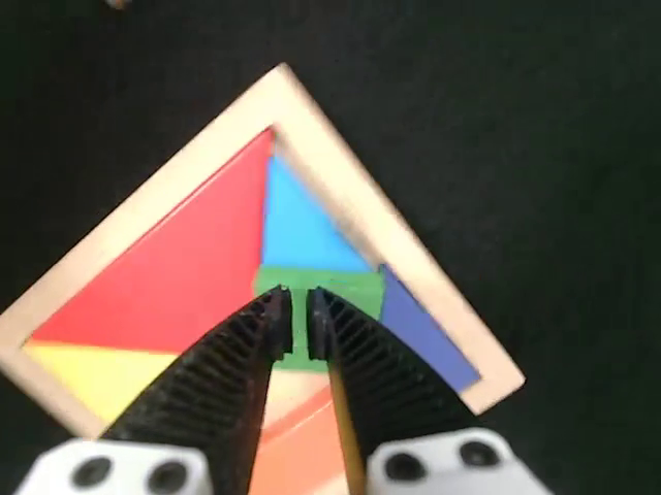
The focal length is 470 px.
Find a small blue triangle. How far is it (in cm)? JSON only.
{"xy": [302, 236], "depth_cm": 13.9}
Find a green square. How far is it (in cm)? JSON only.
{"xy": [364, 289], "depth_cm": 13.7}
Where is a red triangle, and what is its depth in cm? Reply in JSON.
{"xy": [184, 277], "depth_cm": 14.0}
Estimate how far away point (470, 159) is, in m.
0.14
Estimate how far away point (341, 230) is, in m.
0.14
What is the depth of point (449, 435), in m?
0.08
